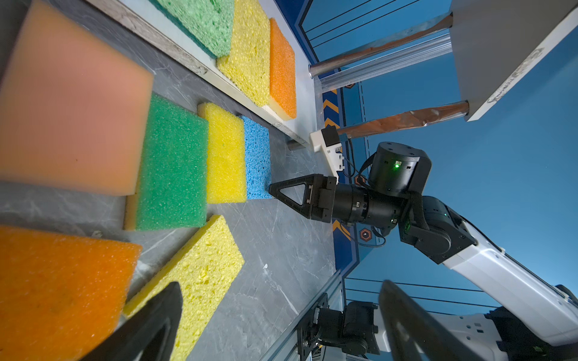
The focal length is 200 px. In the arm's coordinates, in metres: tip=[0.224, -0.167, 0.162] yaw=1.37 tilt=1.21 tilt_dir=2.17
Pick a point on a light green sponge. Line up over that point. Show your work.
Light green sponge: at (167, 203)
Spot straight below the gripper: (125, 273)
Offset right in the image ≈ 0.024 m
Offset up in the image ≈ 0.053 m
Image right, in the arm's axes = (cos(yaw), sin(yaw)) = (cos(1.37), sin(1.37)) = (0.199, 0.980)
Image up, in the arm's axes = (-sin(yaw), cos(yaw)) = (-0.980, 0.199)
Move = offset right × image right + offset up × image up = 0.024 × (0.199, 0.980) + 0.053 × (-0.980, 0.199) = (-0.047, 0.034) m
Target = tip + move = (0.224, -0.167) + (-0.047, 0.034) = (0.177, -0.133) m
Distance to move = √((-0.047)² + 0.034²) = 0.058 m
Lined up already (within 0.02 m)? 0.058 ≥ 0.02, so no
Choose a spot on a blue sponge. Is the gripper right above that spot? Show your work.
Blue sponge: at (257, 149)
Spot straight below the gripper: (125, 273)
Offset right in the image ≈ 0.167 m
Offset up in the image ≈ 0.156 m
Image right, in the arm's axes = (cos(yaw), sin(yaw)) = (cos(1.37), sin(1.37)) = (0.199, 0.980)
Image up, in the arm's axes = (-sin(yaw), cos(yaw)) = (-0.980, 0.199)
Move = offset right × image right + offset up × image up = 0.167 × (0.199, 0.980) + 0.156 × (-0.980, 0.199) = (-0.120, 0.195) m
Target = tip + move = (0.224, -0.167) + (-0.120, 0.195) = (0.104, 0.028) m
Distance to move = √((-0.120)² + 0.195²) = 0.229 m
Lined up (within 0.02 m)? 0.229 ≥ 0.02, so no
